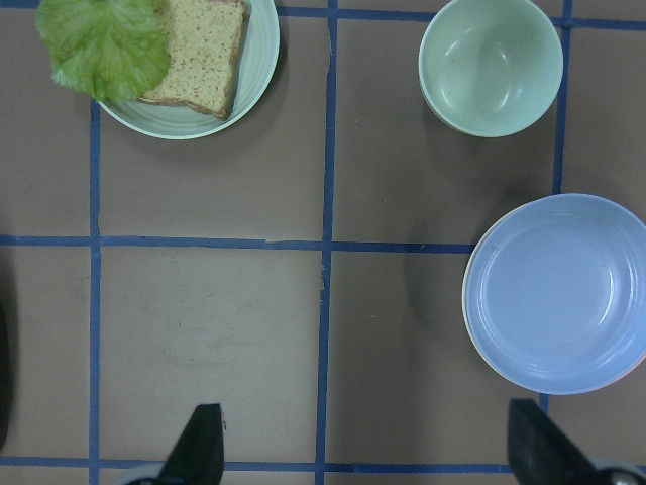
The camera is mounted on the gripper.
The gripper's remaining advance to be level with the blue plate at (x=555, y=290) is 33cm.
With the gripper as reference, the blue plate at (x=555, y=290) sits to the right.
